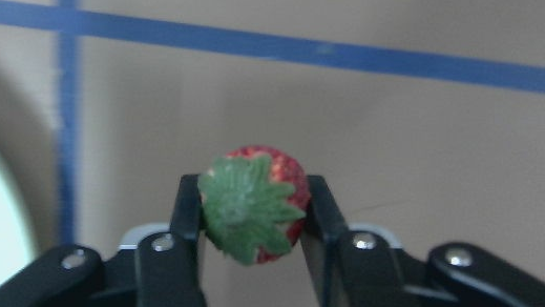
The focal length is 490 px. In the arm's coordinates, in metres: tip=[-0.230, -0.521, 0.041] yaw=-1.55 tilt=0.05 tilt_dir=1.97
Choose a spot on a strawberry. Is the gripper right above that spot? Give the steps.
Strawberry: at (254, 189)
Going straight down, the gripper lands at: (252, 208)
Offset right in the image ≈ 0.000 m
Offset up in the image ≈ 0.016 m
Image right, in the arm's axes = (cos(yaw), sin(yaw)) = (cos(-1.55), sin(-1.55)) = (0.021, -1.000)
Image up, in the arm's axes = (-sin(yaw), cos(yaw)) = (1.000, 0.021)
Move = offset right * image right + offset up * image up = 0.000 * (0.021, -1.000) + 0.016 * (1.000, 0.021) = (0.016, 0.000) m
Goal = tip + move = (-0.230, -0.521) + (0.016, 0.000) = (-0.214, -0.521) m
Length of the move = sqrt(0.016^2 + 0.000^2) = 0.016 m
Lined up (within 0.02 m)? 0.016 < 0.02, so yes
